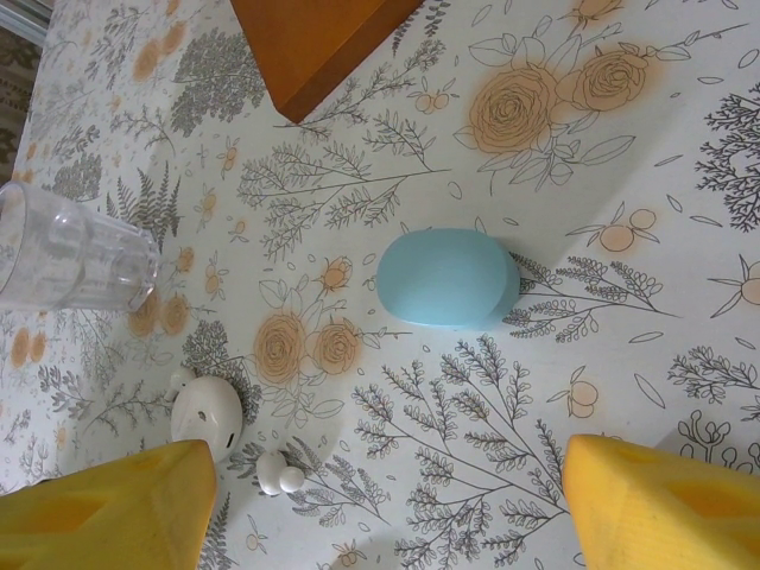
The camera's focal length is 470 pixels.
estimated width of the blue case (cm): 4
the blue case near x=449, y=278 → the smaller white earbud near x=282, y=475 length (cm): 13
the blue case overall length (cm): 6
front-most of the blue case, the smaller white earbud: blue case
